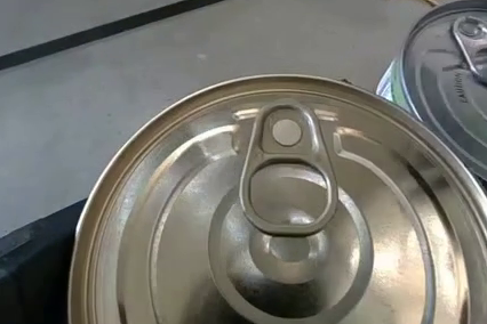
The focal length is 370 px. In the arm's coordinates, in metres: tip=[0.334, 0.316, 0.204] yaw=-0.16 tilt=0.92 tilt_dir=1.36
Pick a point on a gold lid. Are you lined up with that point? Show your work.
Gold lid: at (292, 205)
Going straight down, the gripper lands at: (282, 195)
Error right in the image ≈ -0.002 m
Error up in the image ≈ -0.012 m
Image right, in the arm's axes = (cos(yaw), sin(yaw)) = (cos(-0.16), sin(-0.16)) = (0.987, -0.159)
Image up, in the arm's axes = (-sin(yaw), cos(yaw)) = (0.159, 0.987)
Move = error right · image right + error up · image up = -0.002 · (0.987, -0.159) + (-0.012) · (0.159, 0.987) = (-0.004, -0.012) m
New position = tip + move = (0.334, 0.316) + (-0.004, -0.012) = (0.330, 0.304) m
Length of the move = √((-0.004)² + (-0.012)²) = 0.013 m
Lined up (within 0.02 m)? 0.013 < 0.02, so yes
